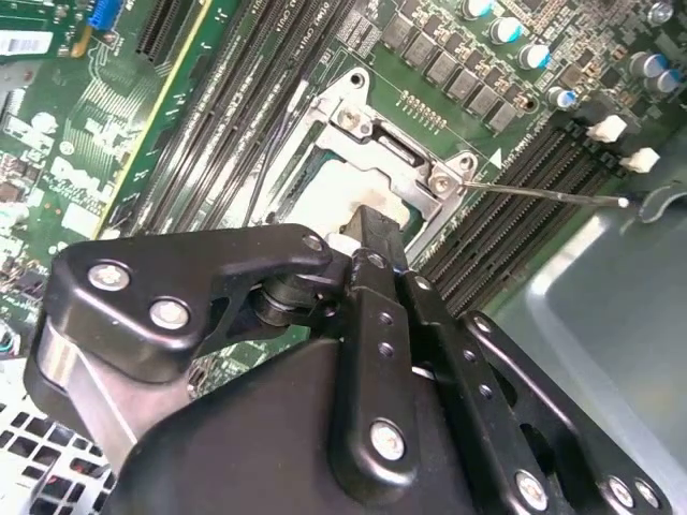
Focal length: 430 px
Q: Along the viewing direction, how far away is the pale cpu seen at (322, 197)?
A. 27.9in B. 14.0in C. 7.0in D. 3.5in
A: C. 7.0in
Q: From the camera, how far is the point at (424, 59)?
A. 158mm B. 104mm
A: A. 158mm
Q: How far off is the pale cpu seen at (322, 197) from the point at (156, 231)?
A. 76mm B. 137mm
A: A. 76mm
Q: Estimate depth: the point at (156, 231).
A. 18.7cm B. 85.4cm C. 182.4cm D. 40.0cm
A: A. 18.7cm
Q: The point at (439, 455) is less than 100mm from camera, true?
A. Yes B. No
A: A. Yes
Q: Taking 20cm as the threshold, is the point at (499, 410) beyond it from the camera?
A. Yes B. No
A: B. No
